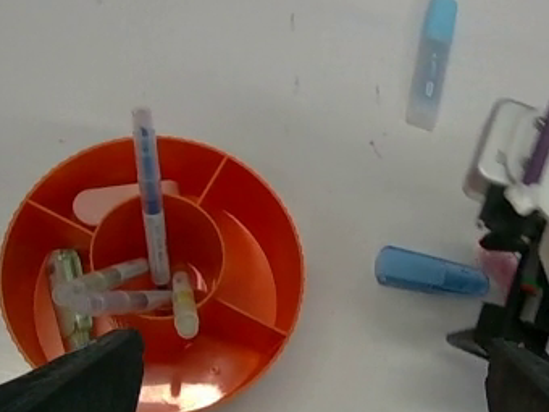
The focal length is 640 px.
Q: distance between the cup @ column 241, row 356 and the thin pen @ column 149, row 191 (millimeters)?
128 mm.
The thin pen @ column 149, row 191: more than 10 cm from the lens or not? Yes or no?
Yes.
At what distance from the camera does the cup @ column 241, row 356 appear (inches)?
14.7 in.
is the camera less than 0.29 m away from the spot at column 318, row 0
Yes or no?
No.
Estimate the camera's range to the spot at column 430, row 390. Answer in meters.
0.418 m.
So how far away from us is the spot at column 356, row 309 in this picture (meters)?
0.431 m.
